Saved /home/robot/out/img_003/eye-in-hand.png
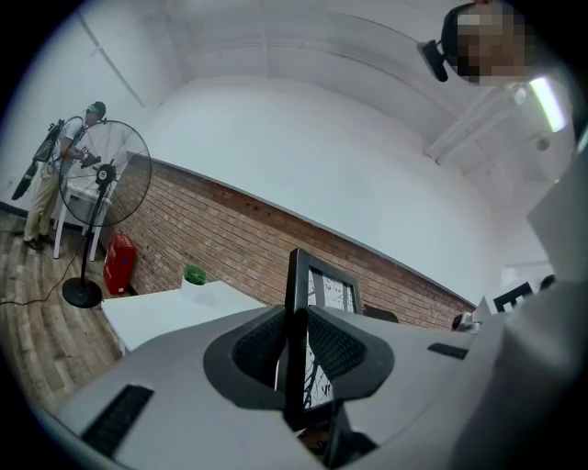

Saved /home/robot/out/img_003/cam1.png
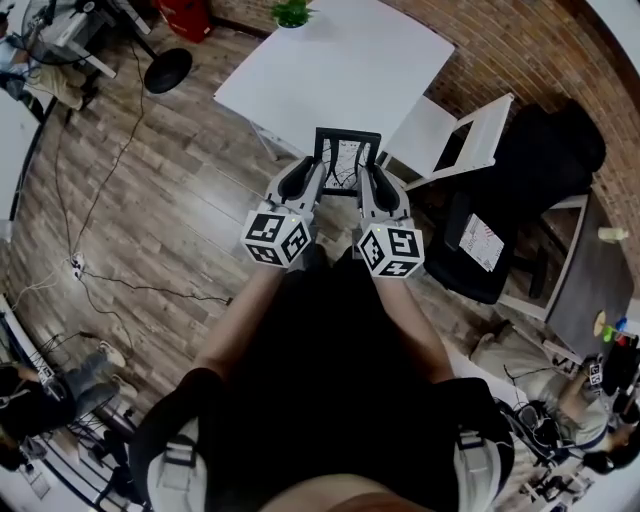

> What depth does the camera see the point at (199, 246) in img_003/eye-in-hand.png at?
Approx. 985 millimeters
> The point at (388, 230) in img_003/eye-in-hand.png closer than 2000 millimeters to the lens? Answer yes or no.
Yes
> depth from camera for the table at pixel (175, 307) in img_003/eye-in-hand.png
Approx. 412 millimeters
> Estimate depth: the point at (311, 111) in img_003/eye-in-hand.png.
Approx. 1052 millimeters
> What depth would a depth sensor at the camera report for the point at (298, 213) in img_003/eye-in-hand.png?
Approx. 918 millimeters
